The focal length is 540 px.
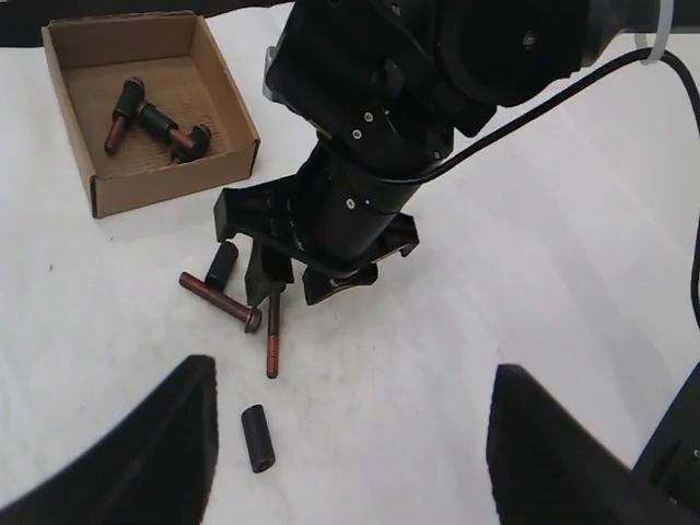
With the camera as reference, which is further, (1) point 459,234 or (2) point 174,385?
(1) point 459,234

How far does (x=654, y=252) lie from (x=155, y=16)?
0.560 m

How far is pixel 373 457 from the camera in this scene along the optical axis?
368mm

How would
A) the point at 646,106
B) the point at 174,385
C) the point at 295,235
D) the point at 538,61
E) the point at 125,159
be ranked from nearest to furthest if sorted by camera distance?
the point at 174,385 < the point at 538,61 < the point at 295,235 < the point at 125,159 < the point at 646,106

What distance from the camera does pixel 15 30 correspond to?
48.3 centimetres

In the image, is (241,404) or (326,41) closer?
(326,41)

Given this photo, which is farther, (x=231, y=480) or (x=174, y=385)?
(x=231, y=480)

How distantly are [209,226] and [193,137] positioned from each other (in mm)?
83

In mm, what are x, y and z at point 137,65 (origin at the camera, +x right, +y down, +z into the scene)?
(-199, -163, 508)

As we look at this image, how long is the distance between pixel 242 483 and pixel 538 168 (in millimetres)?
457

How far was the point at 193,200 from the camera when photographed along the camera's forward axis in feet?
1.441

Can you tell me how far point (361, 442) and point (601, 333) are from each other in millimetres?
262

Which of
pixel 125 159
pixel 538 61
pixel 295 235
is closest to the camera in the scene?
pixel 538 61

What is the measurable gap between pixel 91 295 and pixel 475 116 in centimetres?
28.1

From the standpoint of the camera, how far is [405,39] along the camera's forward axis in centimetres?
23.6

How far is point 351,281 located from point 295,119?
0.240m

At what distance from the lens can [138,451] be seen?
9.0cm

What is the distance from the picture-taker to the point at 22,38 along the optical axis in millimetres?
480

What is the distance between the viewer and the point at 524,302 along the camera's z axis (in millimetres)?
492

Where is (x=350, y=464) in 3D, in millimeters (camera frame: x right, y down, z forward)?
(0, 149, 360)

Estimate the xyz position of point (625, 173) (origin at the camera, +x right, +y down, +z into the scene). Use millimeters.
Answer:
(327, -79, 649)

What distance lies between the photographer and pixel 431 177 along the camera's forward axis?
0.281 metres

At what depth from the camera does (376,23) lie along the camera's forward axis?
0.766 ft
